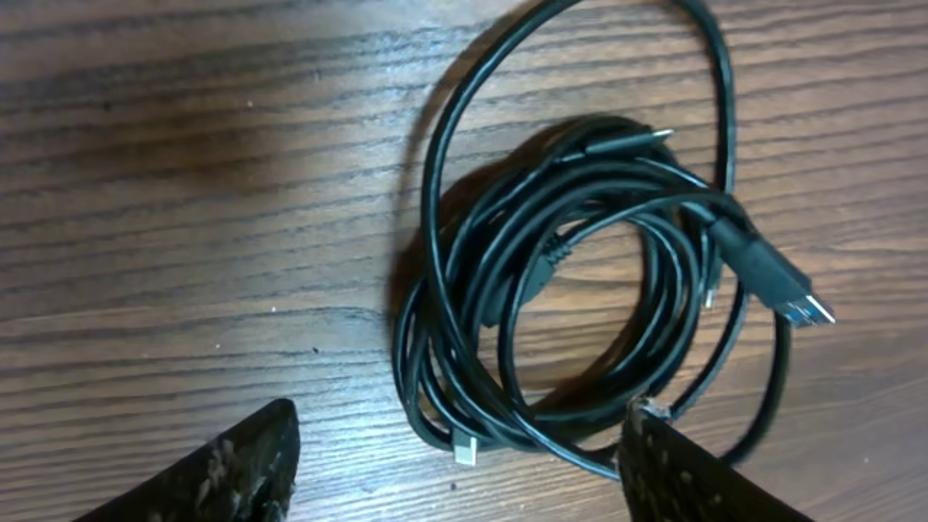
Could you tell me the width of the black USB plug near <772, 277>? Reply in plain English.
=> 0.015 m
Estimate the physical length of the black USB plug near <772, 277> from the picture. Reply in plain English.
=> About 0.050 m, I think.
